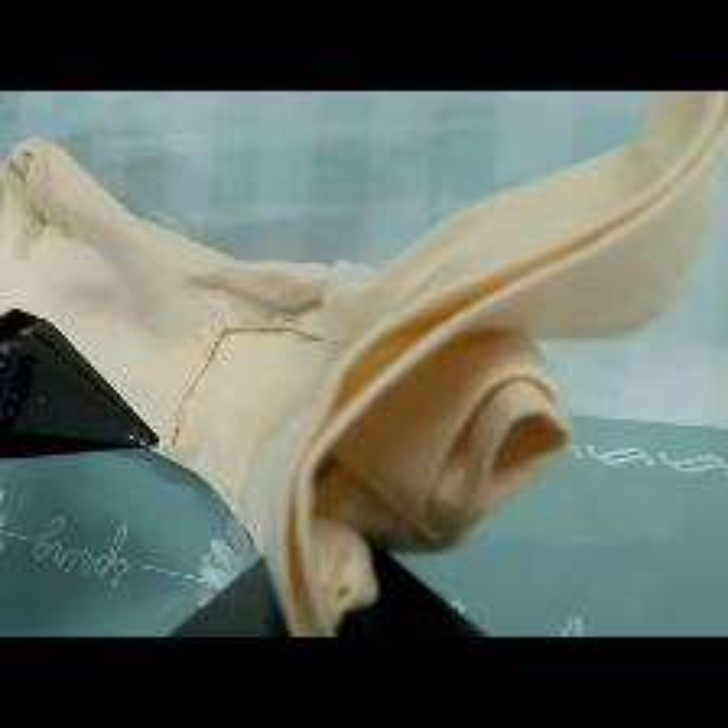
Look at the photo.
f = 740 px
camera-nearest of the point at [251, 154] and the point at [684, 290]: the point at [684, 290]
farther from viewpoint the point at [719, 336] vs the point at [121, 160]: the point at [121, 160]
true distance the point at [251, 154] to the point at [121, 160]: 11.5 cm
range to the point at [443, 160]: 42.8 cm
the point at [433, 138] camera range: 43.1 cm
the point at [684, 290] / the point at [511, 125] distance: 12.9 cm
camera depth of the point at [511, 125]: 41.0 cm
